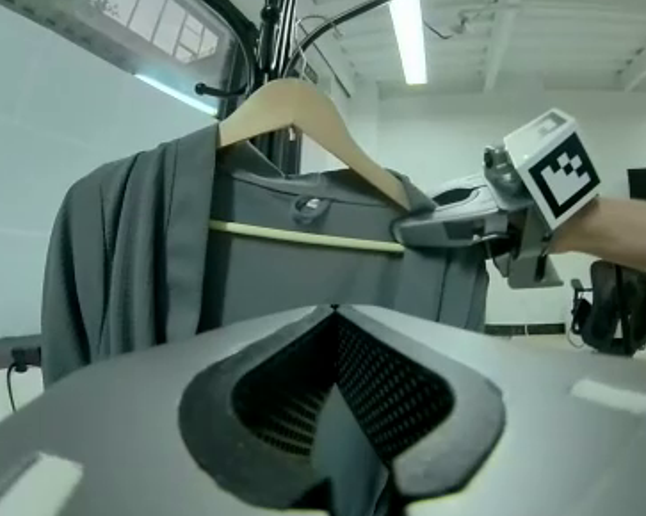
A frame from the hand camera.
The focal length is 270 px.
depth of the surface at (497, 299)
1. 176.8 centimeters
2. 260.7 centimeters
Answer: 2. 260.7 centimeters
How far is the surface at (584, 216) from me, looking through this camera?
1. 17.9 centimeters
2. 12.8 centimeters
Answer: 1. 17.9 centimeters
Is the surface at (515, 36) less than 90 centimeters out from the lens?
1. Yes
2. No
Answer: 2. No
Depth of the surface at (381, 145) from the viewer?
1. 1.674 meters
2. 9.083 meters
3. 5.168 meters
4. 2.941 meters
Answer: 4. 2.941 meters
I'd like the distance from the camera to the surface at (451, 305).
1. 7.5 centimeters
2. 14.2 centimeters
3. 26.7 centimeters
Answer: 3. 26.7 centimeters
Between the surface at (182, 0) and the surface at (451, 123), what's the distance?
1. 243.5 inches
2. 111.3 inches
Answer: 2. 111.3 inches
